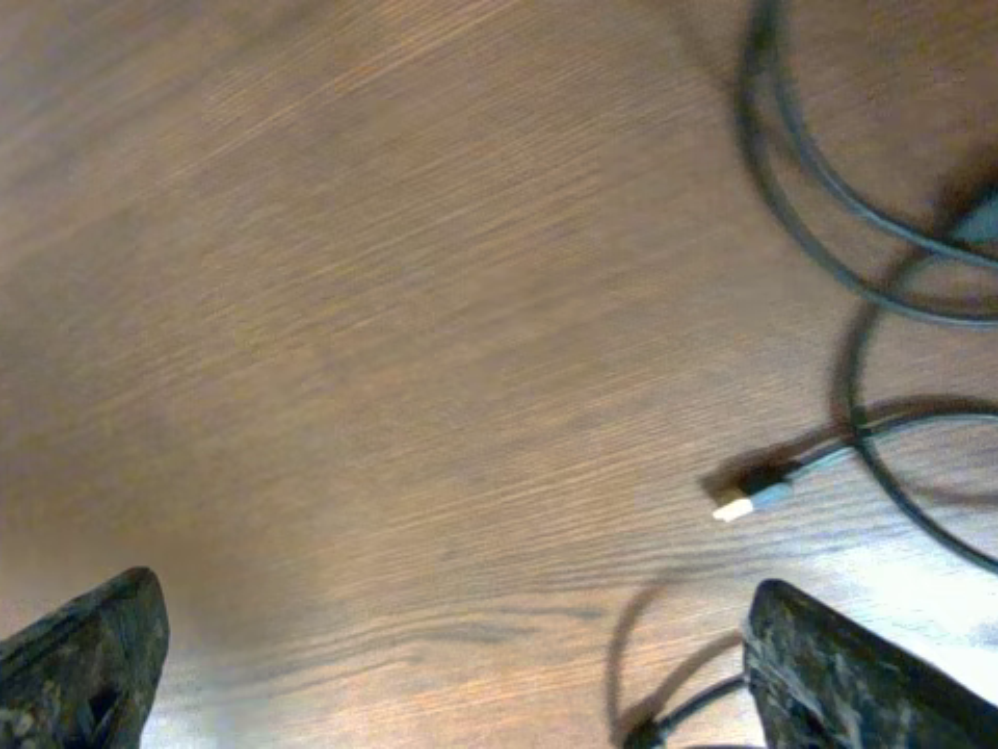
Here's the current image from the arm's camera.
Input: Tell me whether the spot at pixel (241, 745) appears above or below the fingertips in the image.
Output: Below
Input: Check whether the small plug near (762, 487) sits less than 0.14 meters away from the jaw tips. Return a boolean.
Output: False
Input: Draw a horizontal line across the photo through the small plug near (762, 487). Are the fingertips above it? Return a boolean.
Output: False
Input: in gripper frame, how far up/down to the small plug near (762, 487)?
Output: Down by 0.096 meters
